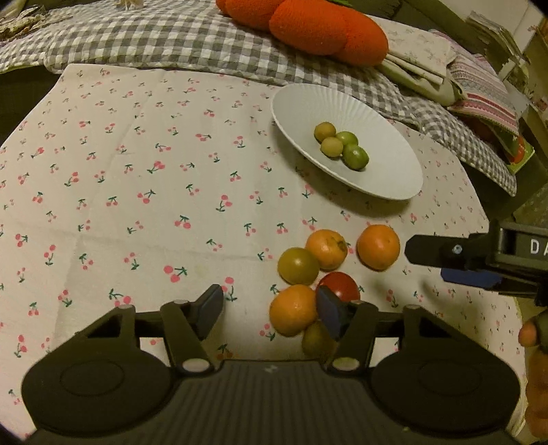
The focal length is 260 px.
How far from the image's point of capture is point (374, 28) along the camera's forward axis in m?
0.342

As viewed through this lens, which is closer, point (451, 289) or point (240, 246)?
point (240, 246)

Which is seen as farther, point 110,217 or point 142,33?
point 142,33

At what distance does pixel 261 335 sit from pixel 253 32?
0.464 m

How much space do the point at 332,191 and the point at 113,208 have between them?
221 millimetres

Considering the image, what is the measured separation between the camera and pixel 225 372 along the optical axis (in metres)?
0.058

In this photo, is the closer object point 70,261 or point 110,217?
point 70,261

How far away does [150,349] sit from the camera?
0.471 ft

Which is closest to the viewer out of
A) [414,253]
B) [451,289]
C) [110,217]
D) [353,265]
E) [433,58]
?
[414,253]

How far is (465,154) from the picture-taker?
0.496m

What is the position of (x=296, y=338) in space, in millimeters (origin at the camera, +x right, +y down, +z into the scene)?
(20, 81, 181)

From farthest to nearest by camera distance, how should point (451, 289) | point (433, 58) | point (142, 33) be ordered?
point (433, 58) > point (142, 33) > point (451, 289)

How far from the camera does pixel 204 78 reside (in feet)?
1.089

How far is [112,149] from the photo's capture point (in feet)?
0.726

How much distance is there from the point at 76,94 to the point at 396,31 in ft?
2.677

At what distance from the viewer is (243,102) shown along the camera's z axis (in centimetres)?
31.5

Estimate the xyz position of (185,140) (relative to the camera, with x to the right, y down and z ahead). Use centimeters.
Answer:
(-9.2, -9.7, 25.5)

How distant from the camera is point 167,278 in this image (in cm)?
17.8

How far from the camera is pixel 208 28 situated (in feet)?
1.053

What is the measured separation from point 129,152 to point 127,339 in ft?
0.724

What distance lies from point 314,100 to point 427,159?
0.263 meters

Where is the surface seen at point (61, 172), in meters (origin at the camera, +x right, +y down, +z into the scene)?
(-0.211, -0.058, 0.187)

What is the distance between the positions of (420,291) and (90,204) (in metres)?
0.339
